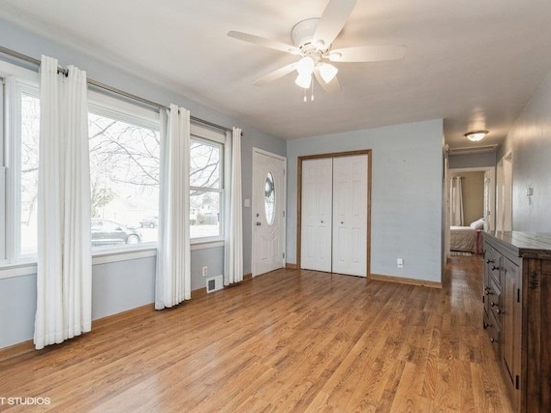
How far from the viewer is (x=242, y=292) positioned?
153 inches

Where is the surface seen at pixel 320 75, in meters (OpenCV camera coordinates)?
(0.36, -1.06, 2.33)

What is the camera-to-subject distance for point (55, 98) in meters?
2.28

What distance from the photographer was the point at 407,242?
4.40 metres

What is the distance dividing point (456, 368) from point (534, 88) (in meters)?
3.09

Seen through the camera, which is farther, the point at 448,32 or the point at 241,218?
the point at 241,218

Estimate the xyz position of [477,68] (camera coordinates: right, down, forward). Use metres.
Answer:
(1.90, -1.30, 2.69)

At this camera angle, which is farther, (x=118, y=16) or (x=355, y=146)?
(x=355, y=146)

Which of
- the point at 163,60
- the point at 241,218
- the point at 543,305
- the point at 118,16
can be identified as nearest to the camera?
the point at 543,305

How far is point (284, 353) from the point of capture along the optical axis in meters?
2.25

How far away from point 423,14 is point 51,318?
11.6 feet

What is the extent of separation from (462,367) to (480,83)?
2765 mm

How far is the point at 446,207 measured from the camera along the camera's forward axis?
18.8ft

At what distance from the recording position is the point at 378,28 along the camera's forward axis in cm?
211

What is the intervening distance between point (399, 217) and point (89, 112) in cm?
422

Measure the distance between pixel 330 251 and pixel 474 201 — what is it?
25.6 ft

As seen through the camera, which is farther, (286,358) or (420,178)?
(420,178)

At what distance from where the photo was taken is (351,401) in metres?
1.69

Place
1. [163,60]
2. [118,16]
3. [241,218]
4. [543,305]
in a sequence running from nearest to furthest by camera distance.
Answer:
[543,305] < [118,16] < [163,60] < [241,218]

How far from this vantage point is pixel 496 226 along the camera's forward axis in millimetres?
6661

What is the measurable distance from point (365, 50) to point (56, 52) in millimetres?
2470

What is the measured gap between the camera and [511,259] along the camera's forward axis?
1637 millimetres

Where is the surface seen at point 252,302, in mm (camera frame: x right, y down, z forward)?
(-282, 1165, 3481)
